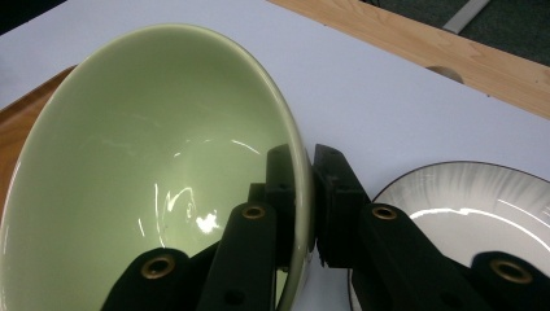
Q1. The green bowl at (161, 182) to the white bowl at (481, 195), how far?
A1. 9.2 inches

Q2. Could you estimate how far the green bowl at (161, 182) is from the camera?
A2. 7.1 inches

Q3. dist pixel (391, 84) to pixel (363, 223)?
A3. 10.6 inches

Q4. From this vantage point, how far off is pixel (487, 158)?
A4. 9.7 inches

